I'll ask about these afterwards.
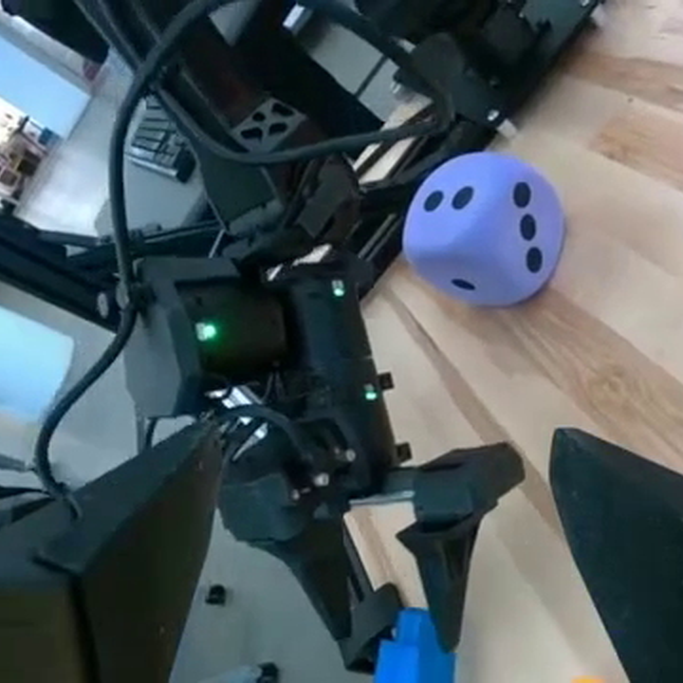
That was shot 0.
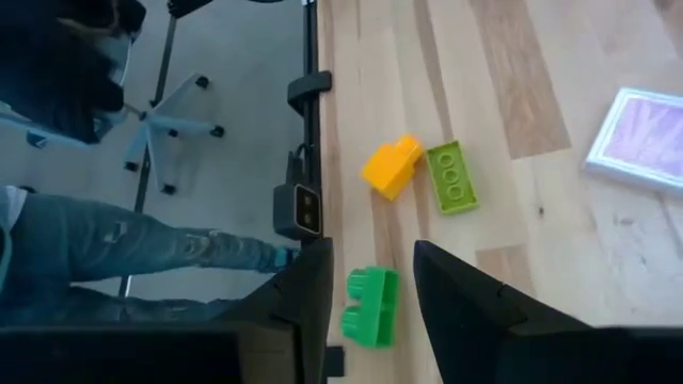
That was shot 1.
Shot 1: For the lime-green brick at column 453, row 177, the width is 3.1 centimeters.
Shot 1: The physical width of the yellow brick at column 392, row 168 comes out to 4.1 centimeters.
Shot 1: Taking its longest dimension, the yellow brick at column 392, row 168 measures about 6.2 centimeters.
